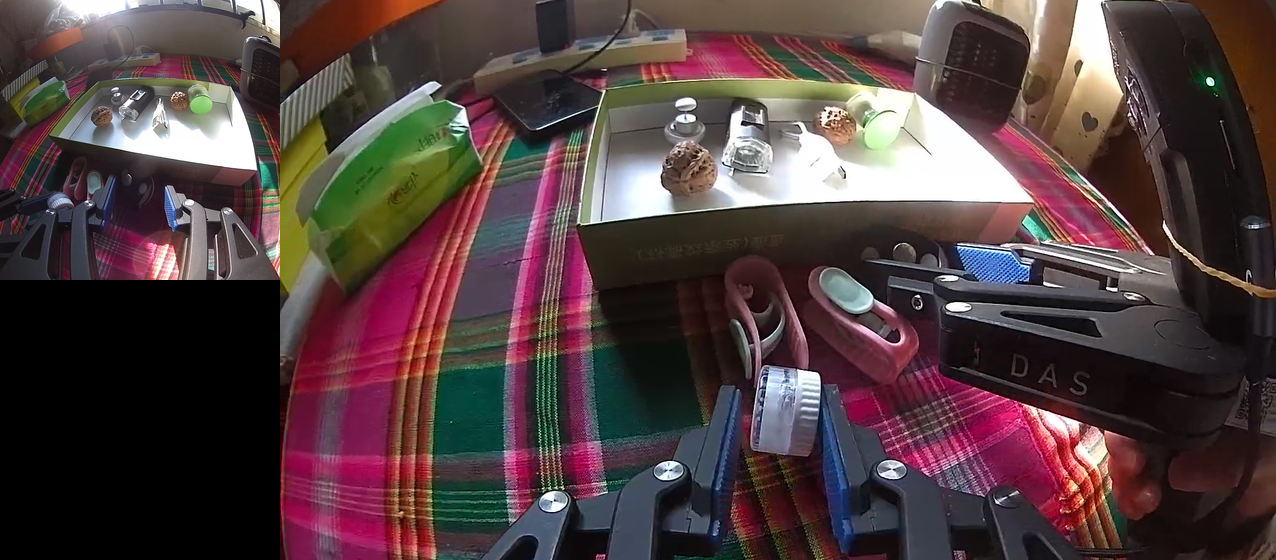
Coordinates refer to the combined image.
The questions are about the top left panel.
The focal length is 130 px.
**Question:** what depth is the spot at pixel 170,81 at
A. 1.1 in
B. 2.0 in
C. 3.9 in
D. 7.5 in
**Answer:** D

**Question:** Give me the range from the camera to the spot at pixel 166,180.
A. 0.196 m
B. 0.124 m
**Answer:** B

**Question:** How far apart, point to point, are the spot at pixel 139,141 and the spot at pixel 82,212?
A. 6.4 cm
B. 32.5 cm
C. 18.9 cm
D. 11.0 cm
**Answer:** D

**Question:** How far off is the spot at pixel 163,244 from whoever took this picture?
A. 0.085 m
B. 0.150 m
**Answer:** A

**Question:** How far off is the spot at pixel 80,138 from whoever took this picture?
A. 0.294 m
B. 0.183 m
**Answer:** B

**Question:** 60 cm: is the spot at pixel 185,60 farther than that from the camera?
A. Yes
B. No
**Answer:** B

